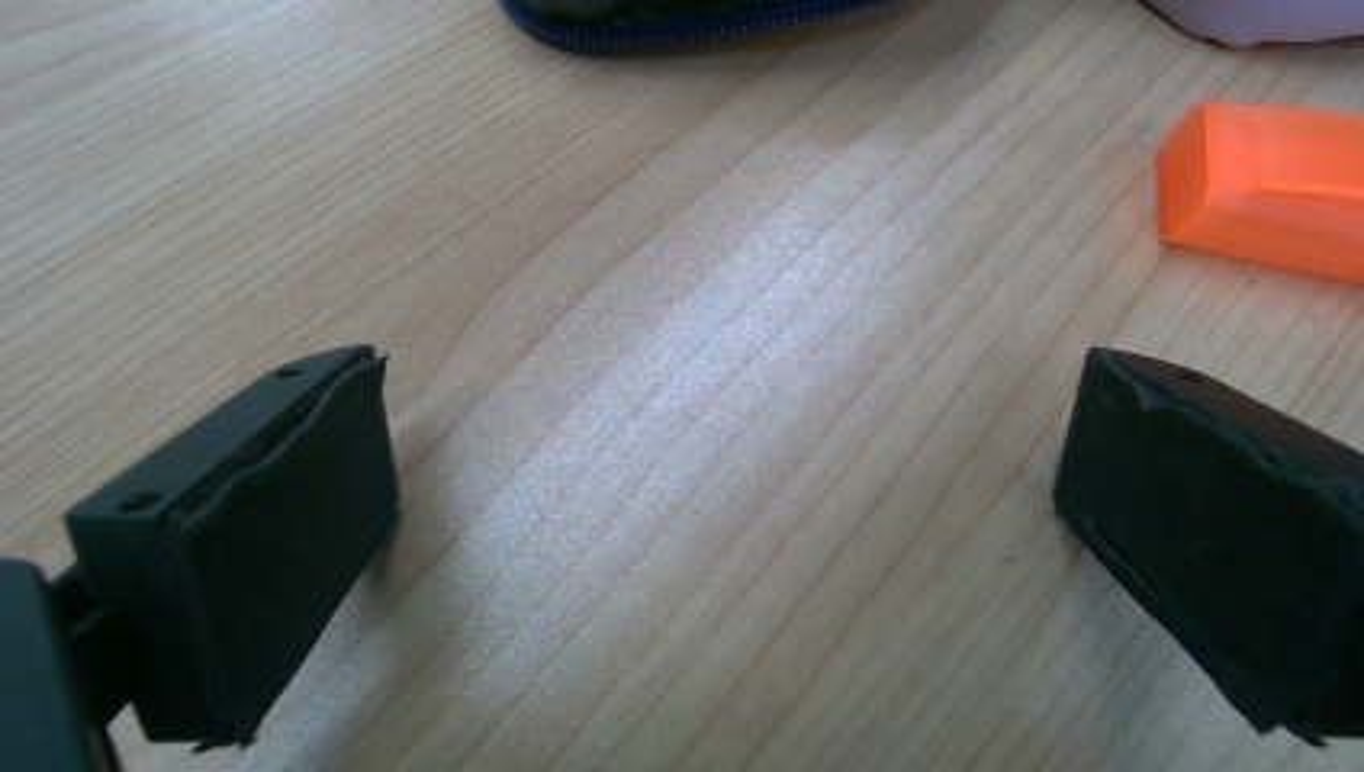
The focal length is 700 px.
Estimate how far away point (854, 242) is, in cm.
11.4
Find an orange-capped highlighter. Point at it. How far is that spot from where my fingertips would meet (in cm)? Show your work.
Where the fingertips would meet: at (744, 398), depth ≈ 11.2 cm
Orange-capped highlighter: at (1262, 165), depth ≈ 10.4 cm
Forward = object depth - fingertip depth = 10.4 - 11.2 = -0.8 cm
Right of the fingertips ≈ 7.7 cm
Down from the fingertips ≈ -3.5 cm
Total distance = √(forward² + right² + down²) = √((-0.8)² + 7.7² + (-3.5)²) = 8.5 cm
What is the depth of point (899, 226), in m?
0.115
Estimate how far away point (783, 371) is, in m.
0.105
